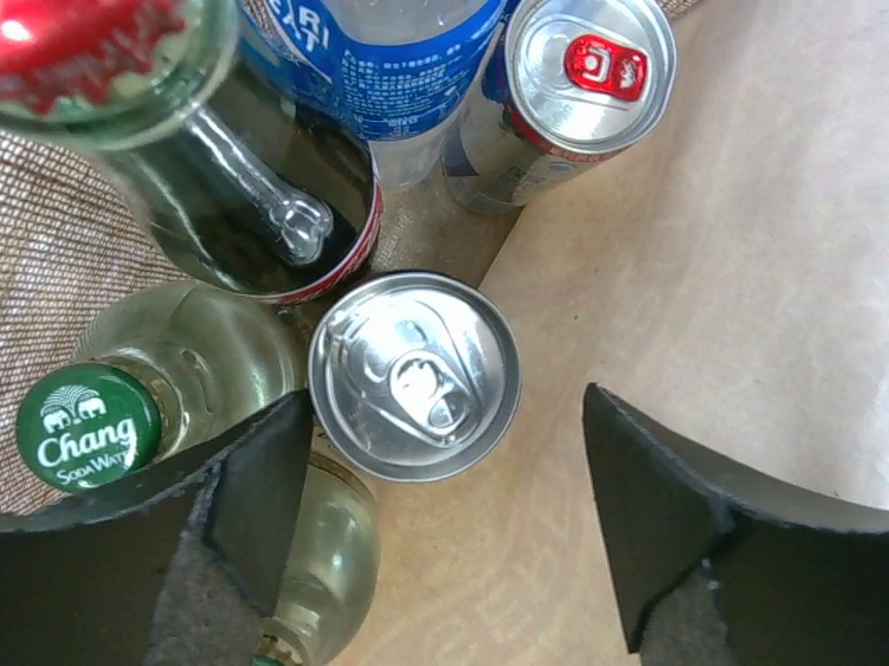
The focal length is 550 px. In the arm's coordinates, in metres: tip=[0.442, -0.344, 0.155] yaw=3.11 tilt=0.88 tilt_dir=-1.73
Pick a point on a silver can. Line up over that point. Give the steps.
Silver can: at (416, 373)
Spot straight below the gripper: (446, 403)
Error right in the image ≈ -0.009 m
Error up in the image ≈ 0.009 m
Image right, in the arm's axes = (cos(yaw), sin(yaw)) = (cos(3.11), sin(3.11)) = (-1.000, 0.032)
Image up, in the arm's axes = (-sin(yaw), cos(yaw)) = (-0.032, -1.000)
Move = error right × image right + error up × image up = -0.009 × (-1.000, 0.032) + 0.009 × (-0.032, -1.000) = (0.009, -0.009) m
Target = tip + move = (0.442, -0.344) + (0.009, -0.009) = (0.451, -0.353) m
Length of the move = √(0.009² + (-0.009)²) = 0.013 m
Lined up to begin with (within 0.02 m)? 0.013 < 0.02, so yes
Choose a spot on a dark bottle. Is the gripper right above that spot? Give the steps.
Dark bottle: at (266, 194)
Spot straight below the gripper: (446, 403)
Error right in the image ≈ -0.037 m
Error up in the image ≈ 0.042 m
Image right, in the arm's axes = (cos(yaw), sin(yaw)) = (cos(3.11), sin(3.11)) = (-1.000, 0.032)
Image up, in the arm's axes = (-sin(yaw), cos(yaw)) = (-0.032, -1.000)
Move = error right × image right + error up × image up = -0.037 × (-1.000, 0.032) + 0.042 × (-0.032, -1.000) = (0.036, -0.043) m
Target = tip + move = (0.442, -0.344) + (0.036, -0.043) = (0.478, -0.387) m
Length of the move = √(0.036² + (-0.043)²) = 0.056 m
Lined up (within 0.02 m)? 0.056 ≥ 0.02, so no
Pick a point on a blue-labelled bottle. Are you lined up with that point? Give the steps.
Blue-labelled bottle: at (375, 57)
Spot straight below the gripper: (446, 403)
Error right in the image ≈ -0.019 m
Error up in the image ≈ 0.081 m
Image right, in the arm's axes = (cos(yaw), sin(yaw)) = (cos(3.11), sin(3.11)) = (-1.000, 0.032)
Image up, in the arm's axes = (-sin(yaw), cos(yaw)) = (-0.032, -1.000)
Move = error right × image right + error up × image up = -0.019 × (-1.000, 0.032) + 0.081 × (-0.032, -1.000) = (0.016, -0.082) m
Target = tip + move = (0.442, -0.344) + (0.016, -0.082) = (0.458, -0.426) m
Length of the move = √(0.016² + (-0.082)²) = 0.084 m
Lined up (within 0.02 m)? 0.084 ≥ 0.02, so no
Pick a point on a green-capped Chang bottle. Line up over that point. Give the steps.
Green-capped Chang bottle: at (86, 425)
Spot straight below the gripper: (446, 403)
Error right in the image ≈ -0.076 m
Error up in the image ≈ 0.002 m
Image right, in the arm's axes = (cos(yaw), sin(yaw)) = (cos(3.11), sin(3.11)) = (-1.000, 0.032)
Image up, in the arm's axes = (-sin(yaw), cos(yaw)) = (-0.032, -1.000)
Move = error right × image right + error up × image up = -0.076 × (-1.000, 0.032) + 0.002 × (-0.032, -1.000) = (0.076, -0.004) m
Target = tip + move = (0.442, -0.344) + (0.076, -0.004) = (0.518, -0.348) m
Length of the move = √(0.076² + (-0.004)²) = 0.076 m
Lined up to begin with (within 0.02 m)? 0.076 ≥ 0.02, so no
